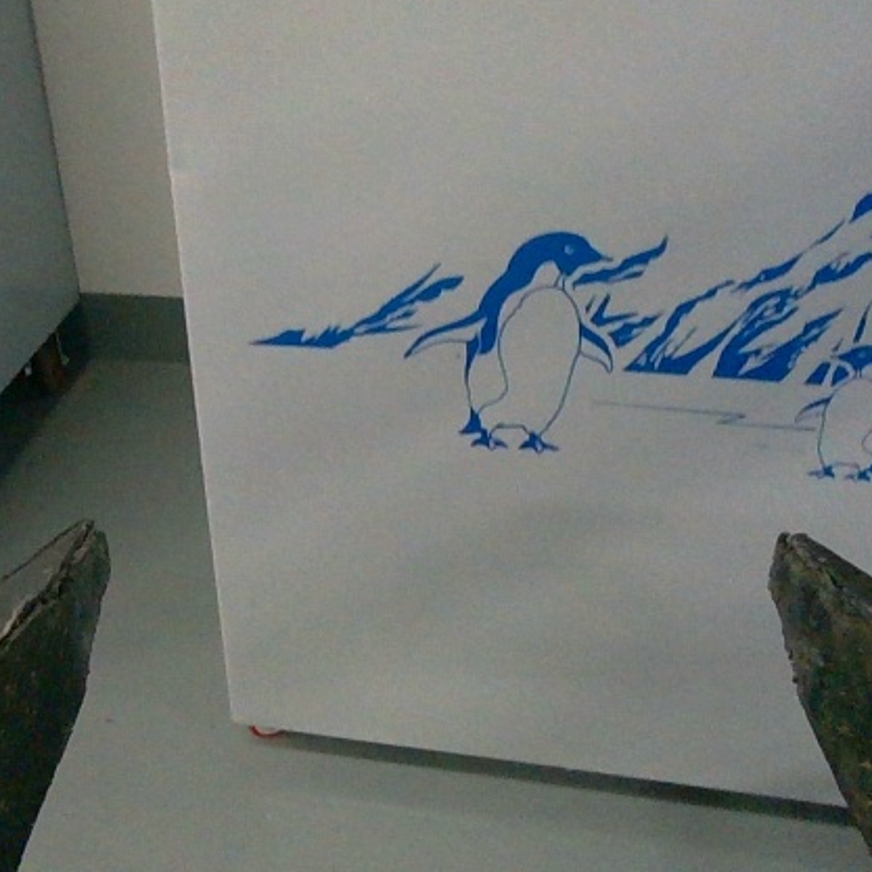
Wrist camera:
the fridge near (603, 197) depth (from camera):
36.6 cm.
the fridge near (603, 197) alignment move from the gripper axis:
9.7 cm right, 4.4 cm down.
